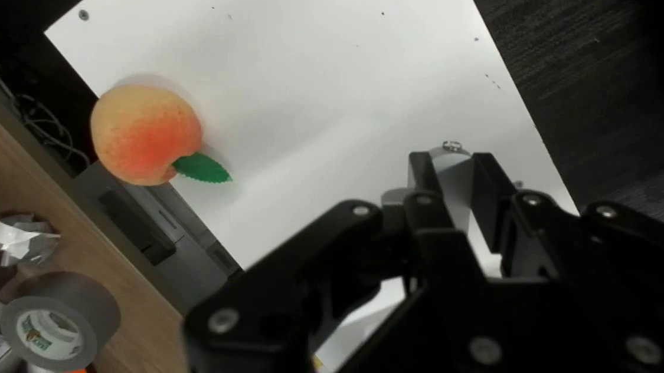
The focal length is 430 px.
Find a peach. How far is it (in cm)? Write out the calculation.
Position in the image: (147, 134)
Edge pixels: (157, 87), (162, 184)
Size in the image = √((162 − 157)² + (184 − 87)²) = 97 px
True size ≈ 7.3 cm
Distance from the camera = focal length × true size ÷ size in the image = 430 × 7.3 ÷ 97 = 32.4 cm
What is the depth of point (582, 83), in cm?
113.2
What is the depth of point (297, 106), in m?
0.350
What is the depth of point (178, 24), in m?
0.332
